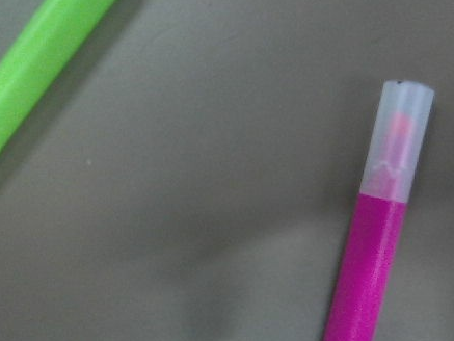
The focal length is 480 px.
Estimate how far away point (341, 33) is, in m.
0.15
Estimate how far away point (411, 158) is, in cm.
14.6
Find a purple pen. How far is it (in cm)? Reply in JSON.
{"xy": [405, 103], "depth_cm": 14.3}
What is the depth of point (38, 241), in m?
0.17
